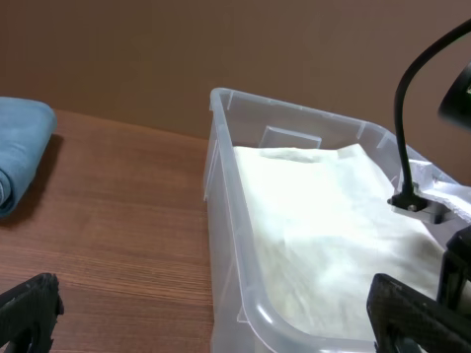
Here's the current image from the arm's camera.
(1) How far should I advance the hand so its fingertips are level with the container near (294, 107)?
A: 0.619m B: 0.389m C: 0.986m
Solution: B
(2) How far do I shift left or right to line up with the cloth near (313, 215)?
A: left by 0.110m B: right by 0.110m
Solution: B
(3) Sideways adjustment for the container near (294, 107)?
A: right by 0.111m B: left by 0.111m
Solution: A
(4) How far in front of the tool tip does the cloth near (313, 215) sit along the tool axis, ignoring sideways offset?
A: 0.363m B: 0.239m
Solution: B
